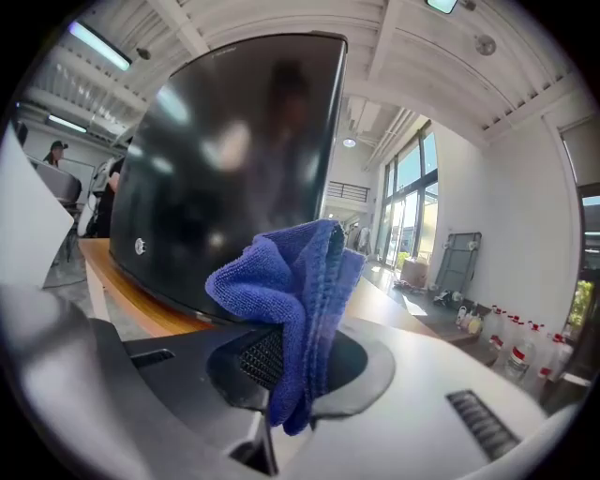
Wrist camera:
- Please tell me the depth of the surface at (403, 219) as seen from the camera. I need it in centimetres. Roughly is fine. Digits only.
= 409
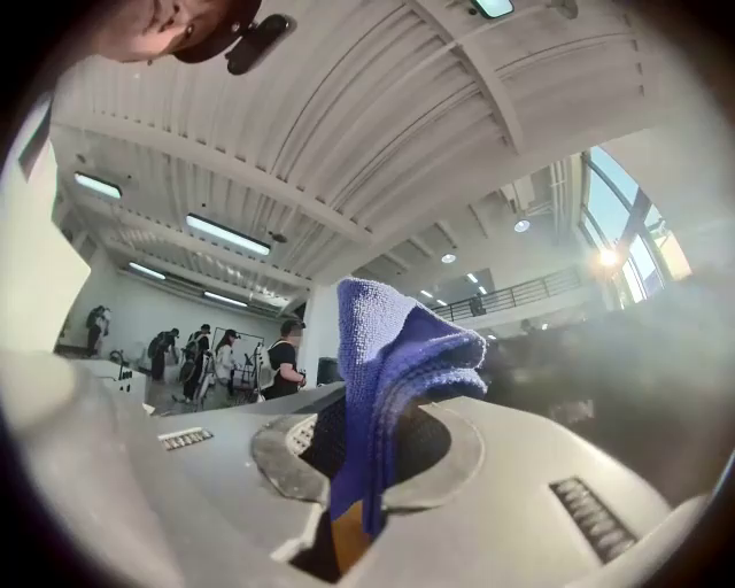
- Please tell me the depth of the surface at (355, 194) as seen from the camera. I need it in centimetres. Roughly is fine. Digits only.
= 174
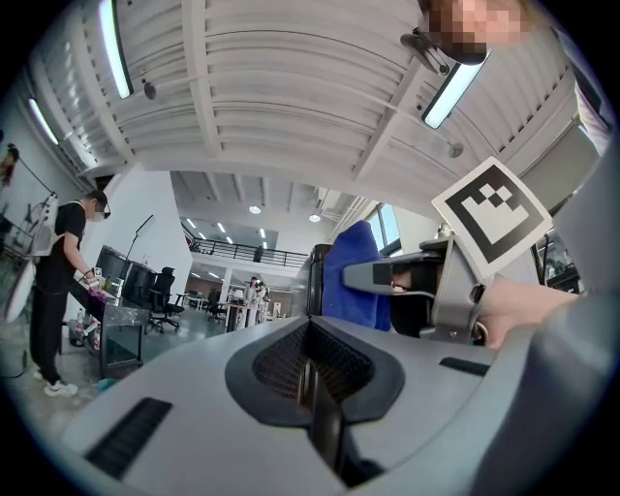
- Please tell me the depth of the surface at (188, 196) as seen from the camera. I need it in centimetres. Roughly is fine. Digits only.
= 608
